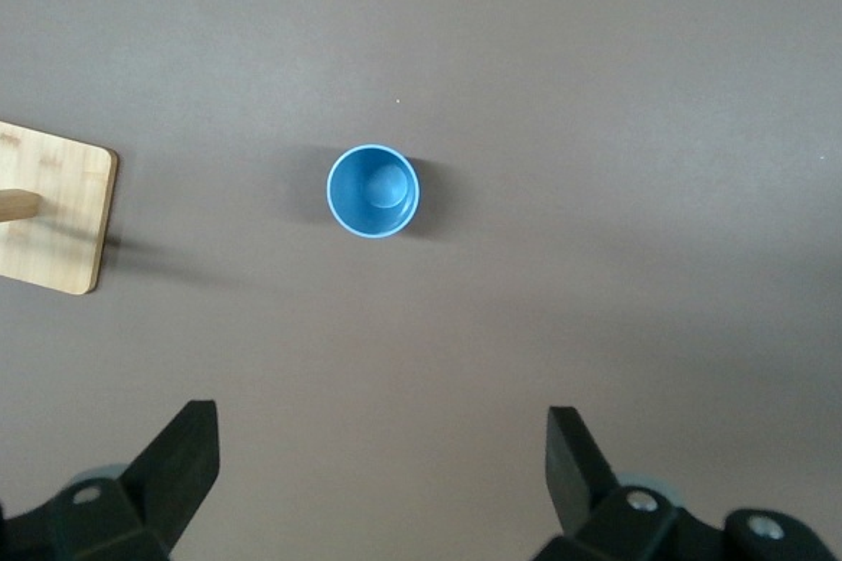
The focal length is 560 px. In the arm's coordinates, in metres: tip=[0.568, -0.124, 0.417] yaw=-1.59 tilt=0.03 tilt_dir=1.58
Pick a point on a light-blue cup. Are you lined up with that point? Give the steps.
Light-blue cup: at (374, 186)
Spot straight below the gripper: (419, 249)
Error right in the image ≈ -0.045 m
Error up in the image ≈ 0.066 m
Image right, in the arm's axes = (cos(yaw), sin(yaw)) = (cos(-1.59), sin(-1.59)) = (-0.019, -1.000)
Image up, in the arm's axes = (-sin(yaw), cos(yaw)) = (1.000, -0.019)
Move = error right * image right + error up * image up = -0.045 * (-0.019, -1.000) + 0.066 * (1.000, -0.019) = (0.067, 0.044) m
Goal = tip + move = (0.568, -0.124) + (0.067, 0.044) = (0.635, -0.080) m
Length of the move = sqrt(0.067^2 + 0.044^2) = 0.080 m
Lined up (within 0.02 m)? 0.080 >= 0.02, so no
